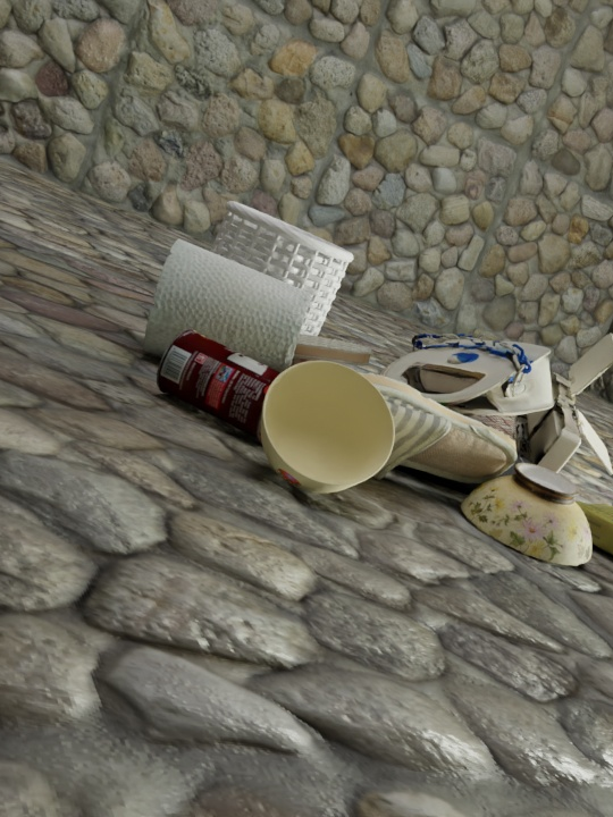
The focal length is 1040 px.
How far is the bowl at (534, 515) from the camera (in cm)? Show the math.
Endpoints: (466, 497), (590, 560)
Real size ≈ 14.4 cm
Size in pixels = √((590 - 466)² + (560 - 497)²) = 139 px
Distance from the camera = focal length · real size / size in pixels = 1040 · 14.4 / 139 = 107.7 cm
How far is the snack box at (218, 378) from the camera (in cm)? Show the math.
Endpoints: (162, 355), (263, 403)
Real size ≈ 10.8 cm
Size in pixels = √((263 - 162)² + (403 - 355)²) = 112 px
Distance from the camera = focal length · real size / size in pixels = 1040 · 10.8 / 112 = 100.3 cm
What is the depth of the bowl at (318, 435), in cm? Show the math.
Endpoints: (258, 429), (394, 428)
Real size ≈ 11.9 cm
Size in pixels = √((394 - 258)² + (429 - 428)²) = 136 px
Distance from the camera = focal length · real size / size in pixels = 1040 · 11.9 / 136 = 91.0 cm
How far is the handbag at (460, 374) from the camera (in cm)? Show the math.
Endpoints: (385, 369), (553, 387)
Real size ≈ 20.9 cm
Size in pixels = √((553 - 385)² + (387 - 369)²) = 169 px
Distance from the camera = focal length · real size / size in pixels = 1040 · 20.9 / 169 = 128.6 cm
